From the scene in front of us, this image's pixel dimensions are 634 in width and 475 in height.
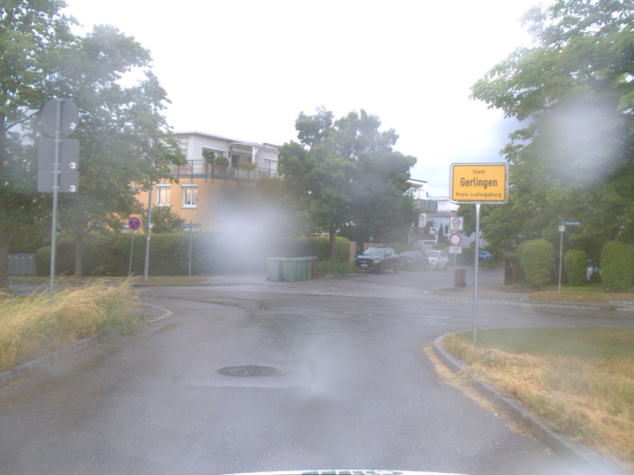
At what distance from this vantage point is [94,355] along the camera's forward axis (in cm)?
866

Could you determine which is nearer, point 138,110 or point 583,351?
point 583,351

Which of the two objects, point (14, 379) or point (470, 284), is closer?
point (14, 379)

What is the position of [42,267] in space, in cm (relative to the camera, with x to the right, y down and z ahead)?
(-1628, 171, 3804)

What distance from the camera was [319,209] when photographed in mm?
32526

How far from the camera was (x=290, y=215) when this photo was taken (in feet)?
106

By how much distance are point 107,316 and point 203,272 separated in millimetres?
25009

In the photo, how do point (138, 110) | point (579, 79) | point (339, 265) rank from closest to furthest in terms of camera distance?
point (579, 79)
point (138, 110)
point (339, 265)

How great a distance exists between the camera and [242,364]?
8025 millimetres

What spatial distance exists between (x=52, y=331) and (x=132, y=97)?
489 inches

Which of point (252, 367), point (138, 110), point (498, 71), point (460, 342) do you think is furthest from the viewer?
point (138, 110)

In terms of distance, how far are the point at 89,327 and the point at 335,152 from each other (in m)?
26.8

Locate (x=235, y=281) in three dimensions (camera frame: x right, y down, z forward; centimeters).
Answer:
(-402, 206, 3159)

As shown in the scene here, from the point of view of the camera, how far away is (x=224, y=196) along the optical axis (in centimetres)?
4202

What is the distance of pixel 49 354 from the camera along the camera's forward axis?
786cm

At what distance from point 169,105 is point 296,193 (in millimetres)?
14867

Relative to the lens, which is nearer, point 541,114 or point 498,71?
point 498,71

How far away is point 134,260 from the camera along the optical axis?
35042 mm

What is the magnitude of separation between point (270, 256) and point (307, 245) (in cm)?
389

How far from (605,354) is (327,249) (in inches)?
1227

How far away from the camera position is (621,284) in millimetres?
26872

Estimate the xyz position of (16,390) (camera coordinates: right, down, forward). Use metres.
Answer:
(-3.04, 1.47, 6.48)

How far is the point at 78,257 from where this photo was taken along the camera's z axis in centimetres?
3063
